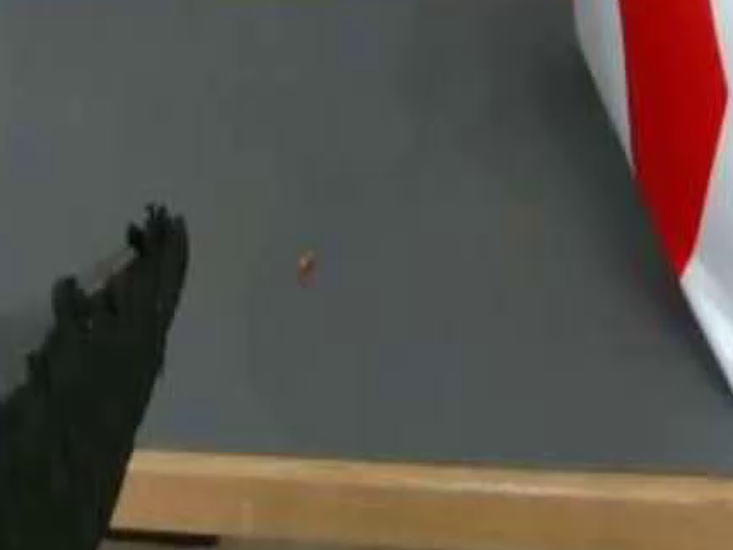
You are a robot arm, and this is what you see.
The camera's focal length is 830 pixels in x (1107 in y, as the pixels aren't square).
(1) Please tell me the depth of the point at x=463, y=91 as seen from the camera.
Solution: 498 mm
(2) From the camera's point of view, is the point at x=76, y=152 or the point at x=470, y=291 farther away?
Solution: the point at x=76, y=152
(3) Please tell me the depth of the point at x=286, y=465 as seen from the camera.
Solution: 314 mm
